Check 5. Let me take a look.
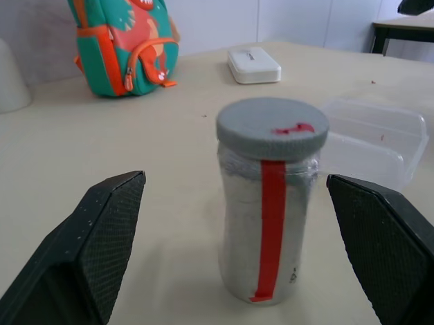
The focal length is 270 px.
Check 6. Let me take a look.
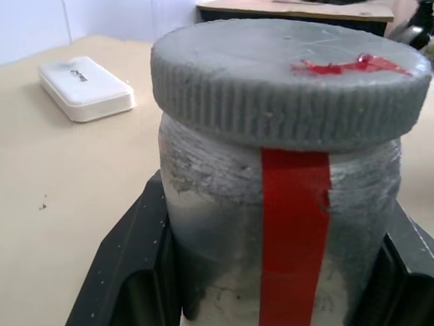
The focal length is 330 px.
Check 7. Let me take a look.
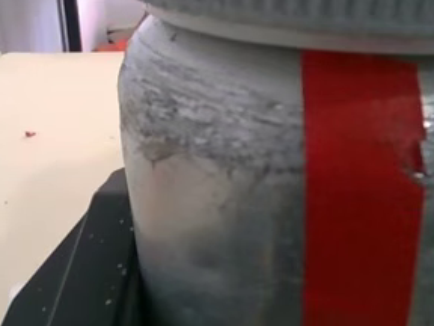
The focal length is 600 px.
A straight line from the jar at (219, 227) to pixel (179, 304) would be 11 mm long.
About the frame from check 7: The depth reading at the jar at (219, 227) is 58 mm.
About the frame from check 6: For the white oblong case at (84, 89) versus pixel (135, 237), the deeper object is the white oblong case at (84, 89).
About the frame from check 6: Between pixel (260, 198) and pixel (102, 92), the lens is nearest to pixel (260, 198).
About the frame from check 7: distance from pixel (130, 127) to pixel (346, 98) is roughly 23 mm
